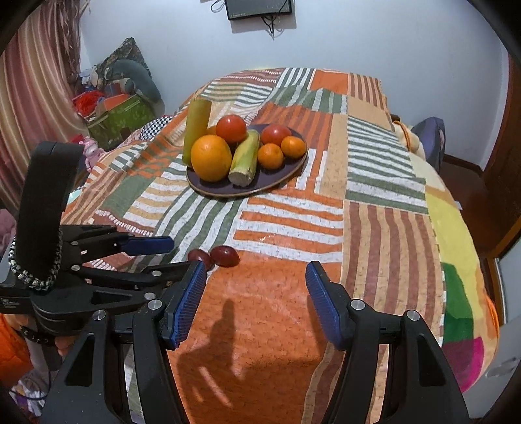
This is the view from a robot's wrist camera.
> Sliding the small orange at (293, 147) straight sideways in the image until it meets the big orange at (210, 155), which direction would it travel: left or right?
left
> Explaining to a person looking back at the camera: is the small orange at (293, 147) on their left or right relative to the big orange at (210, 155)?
left
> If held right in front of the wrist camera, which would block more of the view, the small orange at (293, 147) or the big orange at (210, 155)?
the big orange
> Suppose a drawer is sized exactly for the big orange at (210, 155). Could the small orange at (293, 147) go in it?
yes
